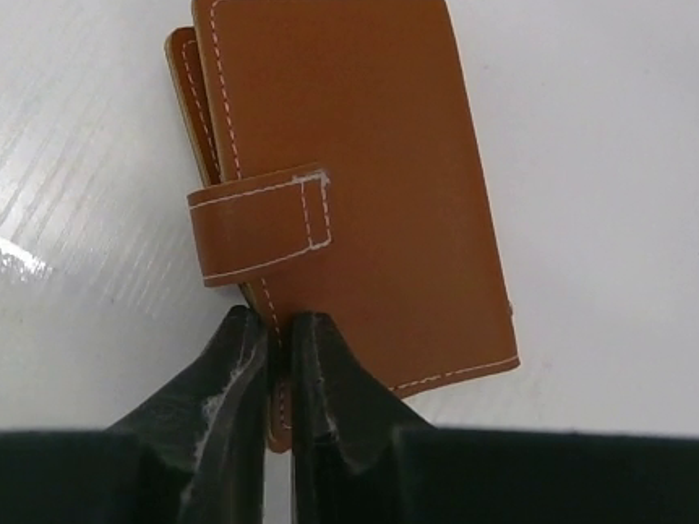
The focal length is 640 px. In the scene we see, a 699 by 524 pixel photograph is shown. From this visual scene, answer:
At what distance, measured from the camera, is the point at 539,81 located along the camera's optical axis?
0.642ft

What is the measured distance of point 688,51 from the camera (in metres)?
0.217

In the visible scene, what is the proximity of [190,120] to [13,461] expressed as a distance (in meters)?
0.123

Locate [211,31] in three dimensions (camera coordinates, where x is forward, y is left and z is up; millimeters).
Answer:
(134, 30, 50)

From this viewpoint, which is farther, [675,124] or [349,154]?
[675,124]

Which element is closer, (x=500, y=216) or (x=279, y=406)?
(x=279, y=406)

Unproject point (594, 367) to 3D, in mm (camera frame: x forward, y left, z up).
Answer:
(202, -74, -32)

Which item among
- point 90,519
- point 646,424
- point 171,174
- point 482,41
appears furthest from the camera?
point 646,424

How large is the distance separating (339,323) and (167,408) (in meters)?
0.065

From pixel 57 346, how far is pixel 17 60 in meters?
0.068

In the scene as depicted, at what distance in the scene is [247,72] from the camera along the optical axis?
0.448 ft

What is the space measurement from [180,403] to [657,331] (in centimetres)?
17.3

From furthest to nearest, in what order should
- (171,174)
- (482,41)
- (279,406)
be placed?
1. (482,41)
2. (171,174)
3. (279,406)

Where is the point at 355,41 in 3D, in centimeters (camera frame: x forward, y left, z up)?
(14.6, -0.1, 5.1)

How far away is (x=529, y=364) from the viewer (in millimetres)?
193

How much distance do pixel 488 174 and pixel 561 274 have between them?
0.126 feet

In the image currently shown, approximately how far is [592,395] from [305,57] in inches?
5.27

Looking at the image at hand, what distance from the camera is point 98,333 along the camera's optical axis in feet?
0.487

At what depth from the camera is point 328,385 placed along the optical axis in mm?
94

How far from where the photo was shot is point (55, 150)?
14.5 cm

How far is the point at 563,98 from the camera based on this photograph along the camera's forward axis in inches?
7.83

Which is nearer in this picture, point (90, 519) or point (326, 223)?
point (90, 519)

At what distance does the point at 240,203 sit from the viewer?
132 millimetres
